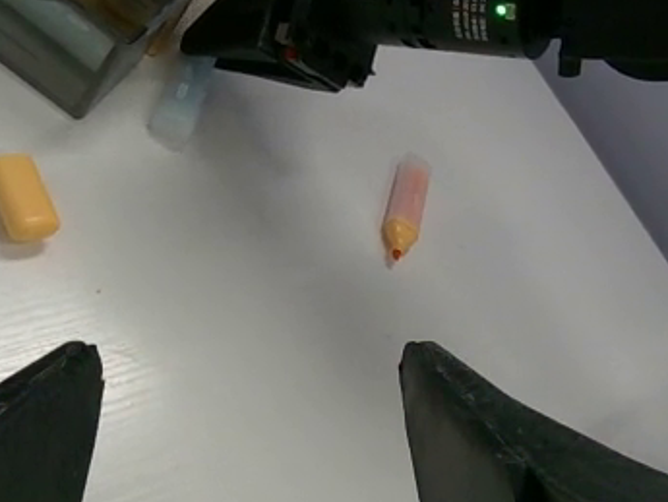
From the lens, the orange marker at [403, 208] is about 50 cm away.
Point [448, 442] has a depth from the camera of 11 cm.
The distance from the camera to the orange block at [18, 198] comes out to 32 cm.
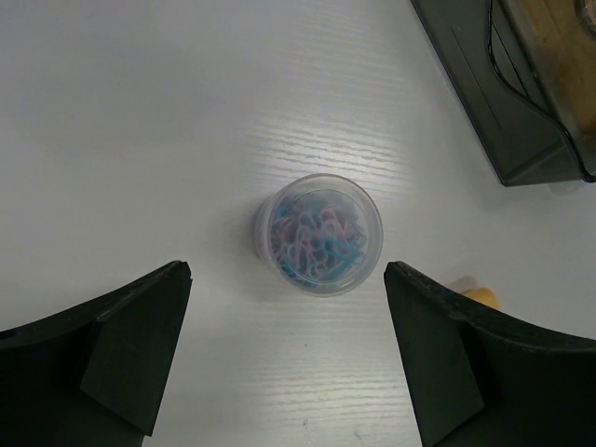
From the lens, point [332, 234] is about 18 cm away.
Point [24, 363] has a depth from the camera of 6 cm.
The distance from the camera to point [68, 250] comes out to 19 cm.
